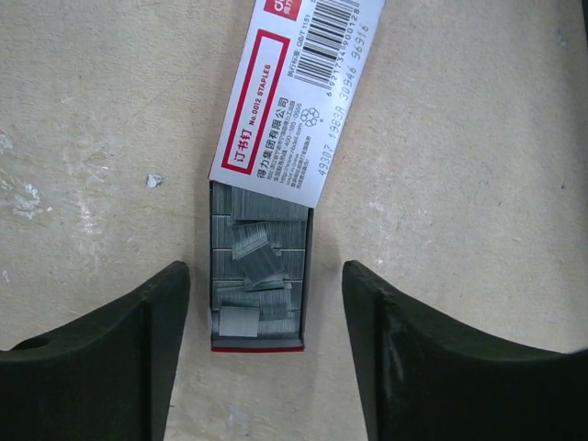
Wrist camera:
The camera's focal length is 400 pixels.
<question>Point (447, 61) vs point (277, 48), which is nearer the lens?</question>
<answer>Between point (447, 61) and point (277, 48), the one more in the foreground is point (277, 48).</answer>
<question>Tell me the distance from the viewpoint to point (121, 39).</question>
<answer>The camera is separated from point (121, 39) by 126 millimetres.</answer>
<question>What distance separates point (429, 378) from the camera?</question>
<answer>Seen from the camera, point (429, 378) lies at a depth of 72 millimetres.</answer>
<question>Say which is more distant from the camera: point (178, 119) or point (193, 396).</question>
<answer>Depth comparison of point (178, 119) and point (193, 396): the farther is point (193, 396).</answer>
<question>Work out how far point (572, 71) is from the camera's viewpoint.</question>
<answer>The image puts point (572, 71) at a depth of 151 millimetres.</answer>
